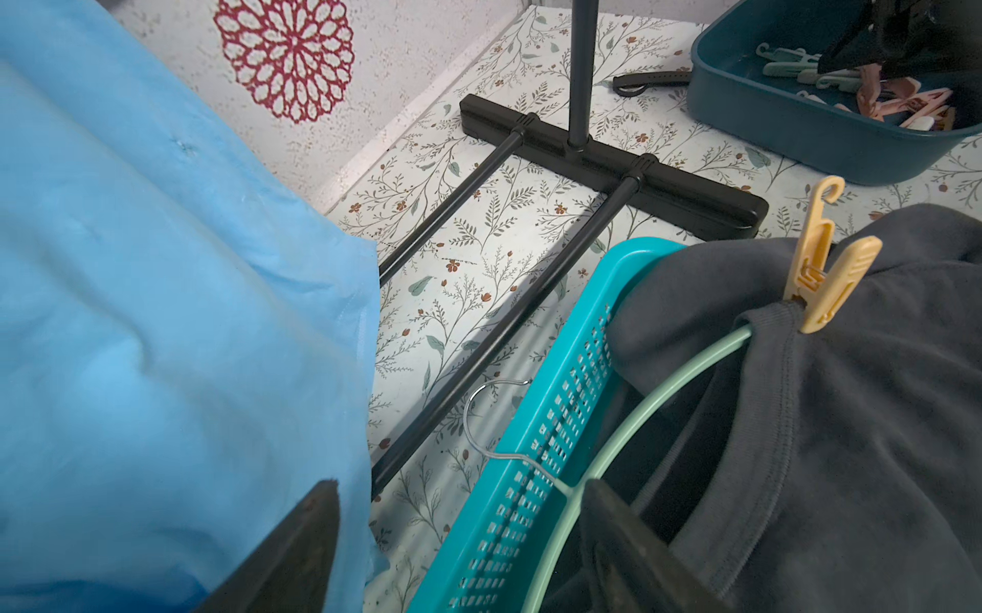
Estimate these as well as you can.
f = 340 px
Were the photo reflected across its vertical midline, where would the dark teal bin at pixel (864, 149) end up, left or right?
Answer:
left
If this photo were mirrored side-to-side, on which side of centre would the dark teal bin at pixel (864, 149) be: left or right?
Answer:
left
